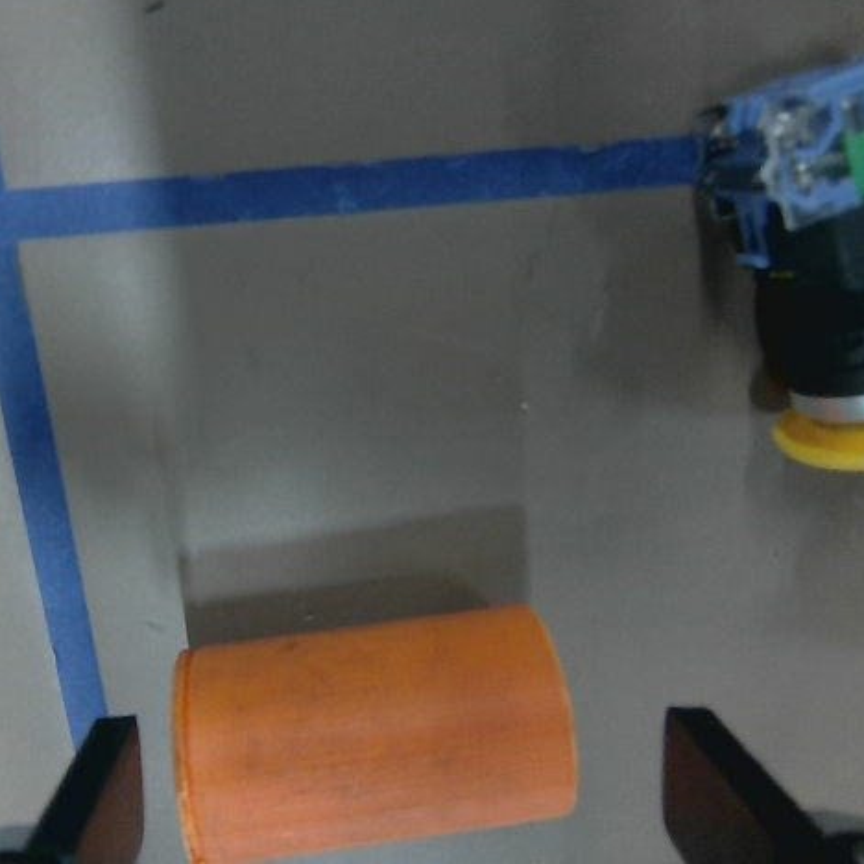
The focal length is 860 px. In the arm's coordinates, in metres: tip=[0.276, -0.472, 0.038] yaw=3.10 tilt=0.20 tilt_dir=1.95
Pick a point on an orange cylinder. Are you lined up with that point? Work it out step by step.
Orange cylinder: pixel (423, 726)
Going straight down, the gripper lands at: (384, 687)
Gap right in the picture ≈ 0.007 m
Gap up in the picture ≈ -0.006 m
Picture right, in the arm's axes = (cos(yaw), sin(yaw)) = (cos(3.10), sin(3.10)) = (-0.999, 0.042)
Picture up, in the arm's axes = (-sin(yaw), cos(yaw)) = (-0.042, -0.999)
Move = gap right × picture right + gap up × picture up = 0.007 × (-0.999, 0.042) + (-0.006) × (-0.042, -0.999) = (-0.007, 0.006) m
Goal = tip + move = (0.276, -0.472) + (-0.007, 0.006) = (0.269, -0.466) m
Length of the move = √((-0.007)² + 0.006²) = 0.009 m
Lined up (within 0.02 m)? 0.009 < 0.02, so yes
